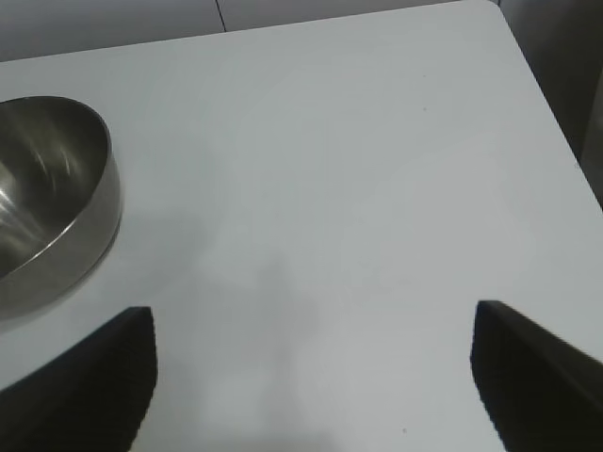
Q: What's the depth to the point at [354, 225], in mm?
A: Approximately 419 millimeters.
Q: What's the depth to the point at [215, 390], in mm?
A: Approximately 343 millimeters.
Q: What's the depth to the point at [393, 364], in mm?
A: Approximately 338 millimeters.
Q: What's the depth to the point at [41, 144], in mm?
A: Approximately 477 millimeters.
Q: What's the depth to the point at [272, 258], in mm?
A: Approximately 408 millimeters.
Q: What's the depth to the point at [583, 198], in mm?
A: Approximately 405 millimeters.
